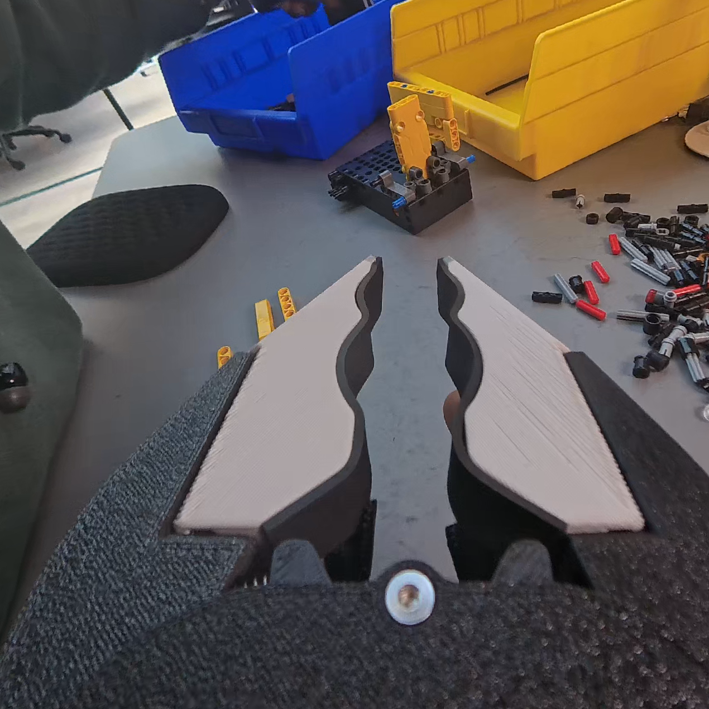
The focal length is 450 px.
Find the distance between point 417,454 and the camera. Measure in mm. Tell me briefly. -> The z-distance from the camera to point 417,454 is 205 mm.
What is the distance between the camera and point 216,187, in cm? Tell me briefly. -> In camera coordinates, point 216,187 has a depth of 46.6 cm.
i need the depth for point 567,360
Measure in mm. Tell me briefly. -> From the lens, point 567,360 is about 88 mm away.
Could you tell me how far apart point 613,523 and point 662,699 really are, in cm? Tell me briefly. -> The straight-line distance between point 613,523 and point 662,699 is 2.1 cm.
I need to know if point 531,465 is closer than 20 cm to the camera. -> Yes.
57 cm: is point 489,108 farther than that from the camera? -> No.
